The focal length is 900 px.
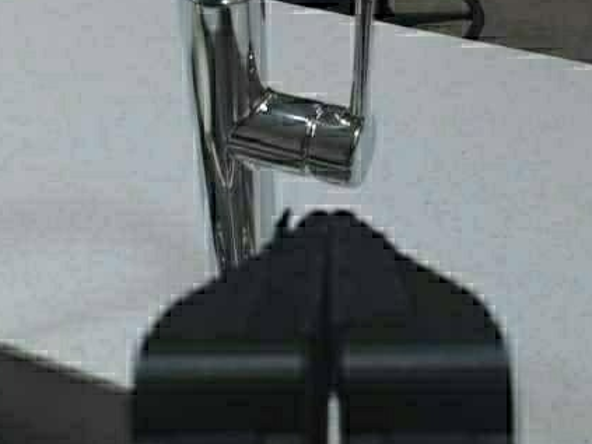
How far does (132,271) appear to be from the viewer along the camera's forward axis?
62.9 cm

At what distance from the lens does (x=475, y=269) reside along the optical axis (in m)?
0.621

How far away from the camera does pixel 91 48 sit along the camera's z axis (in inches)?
33.49

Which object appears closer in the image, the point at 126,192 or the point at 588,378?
the point at 588,378

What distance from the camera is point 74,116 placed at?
76.7cm

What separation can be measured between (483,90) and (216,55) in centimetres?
43.4

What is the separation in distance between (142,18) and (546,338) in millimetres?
523

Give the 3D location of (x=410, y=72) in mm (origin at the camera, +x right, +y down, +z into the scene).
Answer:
(104, -136, 813)

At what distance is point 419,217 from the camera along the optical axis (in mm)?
664

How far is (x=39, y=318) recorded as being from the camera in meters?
0.601

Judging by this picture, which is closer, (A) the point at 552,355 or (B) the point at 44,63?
(A) the point at 552,355

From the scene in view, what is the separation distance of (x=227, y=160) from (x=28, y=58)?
462mm

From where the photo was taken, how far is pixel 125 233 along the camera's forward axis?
2.161ft

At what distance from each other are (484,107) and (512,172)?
0.093 m

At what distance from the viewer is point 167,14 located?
0.896 metres

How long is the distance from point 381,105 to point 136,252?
0.259 m

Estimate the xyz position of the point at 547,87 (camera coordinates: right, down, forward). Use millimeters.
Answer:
(224, -120, 788)

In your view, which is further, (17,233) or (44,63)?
(44,63)

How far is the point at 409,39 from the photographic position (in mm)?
856

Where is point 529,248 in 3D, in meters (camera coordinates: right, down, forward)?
(0.166, 0.019, 0.635)

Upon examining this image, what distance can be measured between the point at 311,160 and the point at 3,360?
0.952 feet
